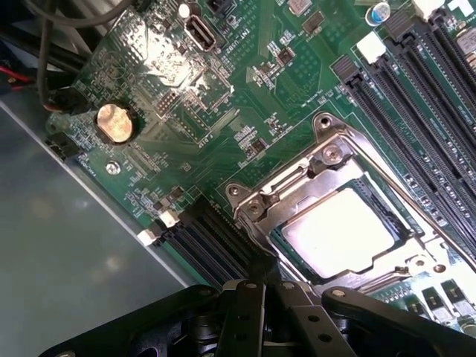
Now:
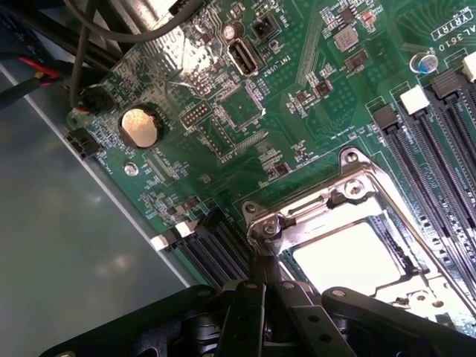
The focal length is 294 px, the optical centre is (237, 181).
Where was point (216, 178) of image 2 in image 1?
[195, 165]
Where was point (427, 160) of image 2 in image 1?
[400, 114]
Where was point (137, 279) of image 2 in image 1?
[128, 277]
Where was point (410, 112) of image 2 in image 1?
[370, 62]
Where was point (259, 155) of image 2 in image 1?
[234, 134]
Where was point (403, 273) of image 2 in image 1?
[397, 238]
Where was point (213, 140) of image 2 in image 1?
[187, 125]
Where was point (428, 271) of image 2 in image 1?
[423, 233]
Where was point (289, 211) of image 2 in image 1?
[272, 187]
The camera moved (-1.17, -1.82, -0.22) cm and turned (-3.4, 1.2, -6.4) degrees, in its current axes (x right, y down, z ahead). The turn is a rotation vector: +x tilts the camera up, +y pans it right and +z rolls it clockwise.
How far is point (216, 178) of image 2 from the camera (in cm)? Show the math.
Match in image 1: (195, 165)
Lens distortion: small
With the camera's turn undone = (195, 165) rotated by (3.4, -1.2, 6.4) degrees = (192, 142)
Disparity in y = 142 - 178 = -36 px
Pixels from centre = 142 - 181 = -39 px
Depth = (focal length × move down - pixels from centre × move ahead) / disparity = (294 × (-1.82) - (-39) × (-0.22)) / (-36) = (-535.08 - 8.58) / (-36) = -543.66 / (-36) = 15.1 cm
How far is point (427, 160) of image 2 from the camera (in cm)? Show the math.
Match in image 1: (400, 114)
Lens distortion: small
With the camera's turn undone = (400, 114) rotated by (3.4, -1.2, 6.4) degrees = (402, 115)
Disparity in y = 115 - 160 = -45 px
Pixels from centre = 115 - 181 = -66 px
Depth = (focal length × move down - pixels from centre × move ahead) / disparity = (294 × (-1.82) - (-66) × (-0.22)) / (-45) = (-535.08 - 14.52) / (-45) = -549.6 / (-45) = 12.2 cm
